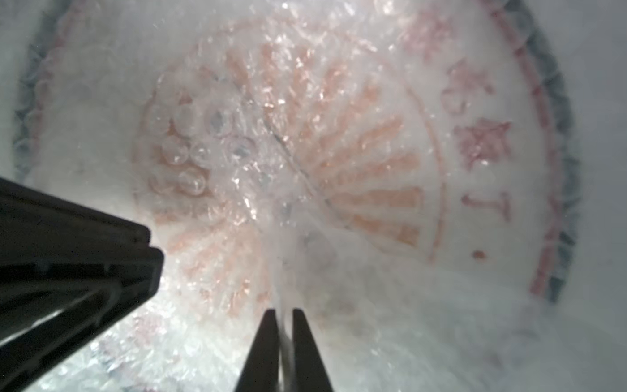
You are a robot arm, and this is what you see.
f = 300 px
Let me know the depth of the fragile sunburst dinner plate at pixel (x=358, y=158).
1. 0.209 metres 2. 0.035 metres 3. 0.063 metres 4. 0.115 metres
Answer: 4
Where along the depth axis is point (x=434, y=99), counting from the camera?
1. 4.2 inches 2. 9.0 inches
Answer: 1
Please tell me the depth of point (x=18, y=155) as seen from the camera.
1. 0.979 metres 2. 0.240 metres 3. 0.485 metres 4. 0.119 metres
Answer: 4
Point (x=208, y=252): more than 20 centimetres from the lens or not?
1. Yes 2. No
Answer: 2
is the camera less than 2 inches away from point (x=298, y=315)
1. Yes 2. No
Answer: 2
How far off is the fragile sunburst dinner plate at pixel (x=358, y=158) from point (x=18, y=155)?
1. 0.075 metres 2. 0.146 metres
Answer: 2
